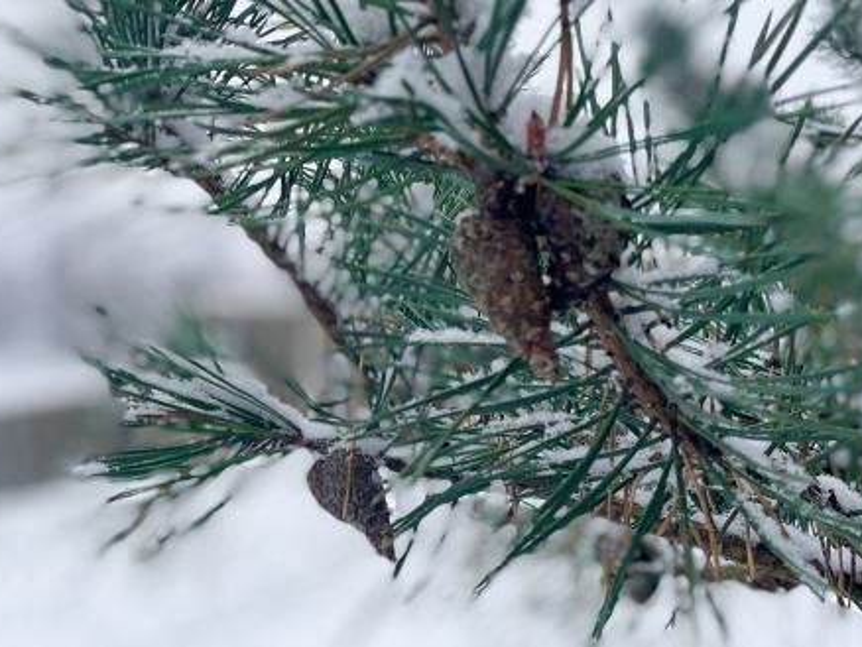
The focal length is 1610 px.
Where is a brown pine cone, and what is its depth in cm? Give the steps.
Location: (508, 270)
Endpoints: (483, 177), (538, 376)
Size in the image = √((538 − 483)² + (376 − 177)²) = 206 px
True size ≈ 4.8 cm
Depth = focal length × true size / size in the image = 1610 × 4.8 / 206 = 37.5 cm
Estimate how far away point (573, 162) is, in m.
0.358
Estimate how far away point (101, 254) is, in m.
0.499
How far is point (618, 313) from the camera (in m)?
0.395
